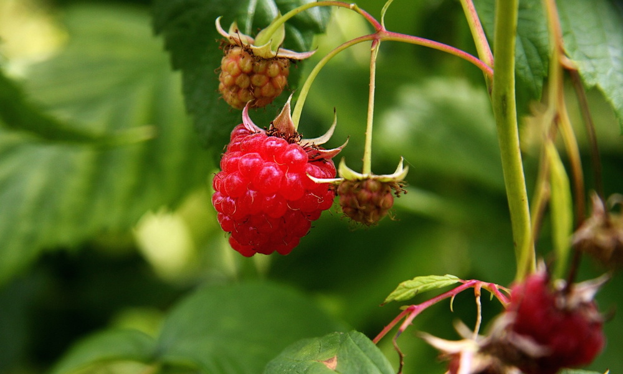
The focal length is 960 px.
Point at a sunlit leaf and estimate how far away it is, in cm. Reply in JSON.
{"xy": [420, 287], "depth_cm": 15.8}
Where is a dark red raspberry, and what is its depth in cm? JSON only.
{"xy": [270, 186], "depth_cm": 16.5}
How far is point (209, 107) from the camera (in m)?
0.189
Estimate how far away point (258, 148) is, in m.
0.168
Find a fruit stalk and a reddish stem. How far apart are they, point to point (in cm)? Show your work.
Fruit stalk: pixel (382, 38), depth ≈ 16.3 cm
Reddish stem: pixel (437, 299), depth ≈ 15.7 cm
Gap across the image ≈ 4.4 cm
Depth gap = 16.3 − 15.7 = 0.6 cm
Distance = √(gap across the image² + depth gap²) = √(4.4² + 0.6²) = 4.4 cm
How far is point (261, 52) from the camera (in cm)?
17.3
